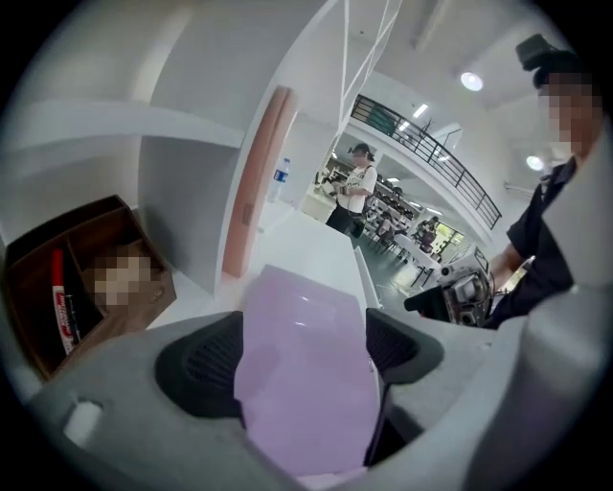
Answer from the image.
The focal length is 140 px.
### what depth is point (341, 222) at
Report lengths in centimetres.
It's roughly 156.4 centimetres from the lens.

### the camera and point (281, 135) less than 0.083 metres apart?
No.

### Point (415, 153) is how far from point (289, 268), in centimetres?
504.8 centimetres

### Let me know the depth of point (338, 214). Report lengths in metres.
1.543 metres.

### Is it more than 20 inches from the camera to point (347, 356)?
No.

